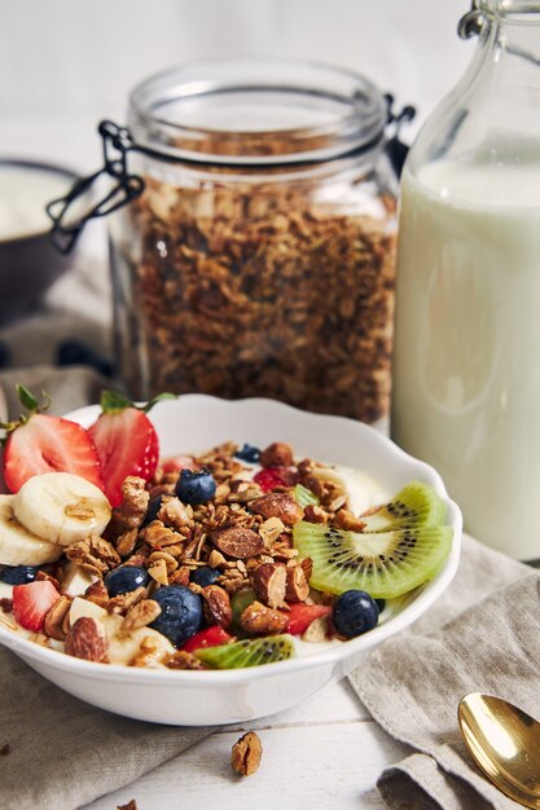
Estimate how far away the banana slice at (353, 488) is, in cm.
61.5
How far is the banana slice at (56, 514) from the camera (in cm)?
57.1
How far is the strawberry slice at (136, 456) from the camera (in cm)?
61.8
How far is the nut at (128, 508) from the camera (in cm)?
57.7
